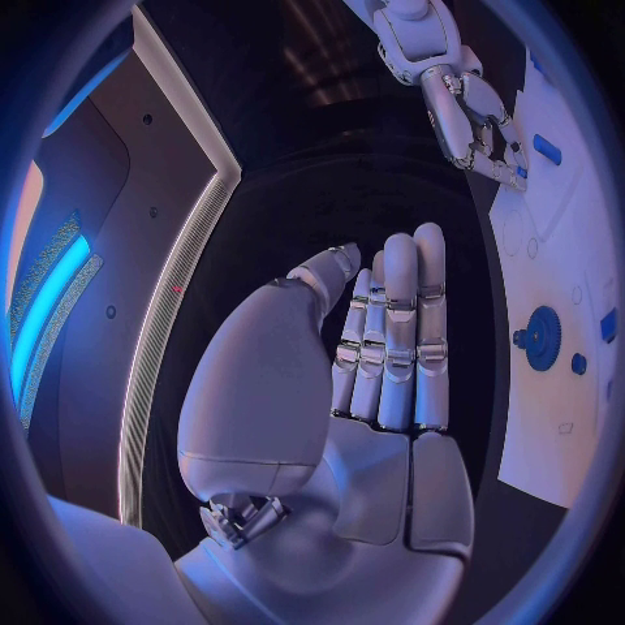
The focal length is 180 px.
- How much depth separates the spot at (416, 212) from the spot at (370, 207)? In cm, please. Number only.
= 7.4
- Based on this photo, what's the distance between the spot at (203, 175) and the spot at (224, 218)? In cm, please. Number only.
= 45.1
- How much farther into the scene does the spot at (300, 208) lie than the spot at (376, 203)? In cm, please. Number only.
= 16.0
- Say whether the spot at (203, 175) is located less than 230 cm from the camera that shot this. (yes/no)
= Yes.
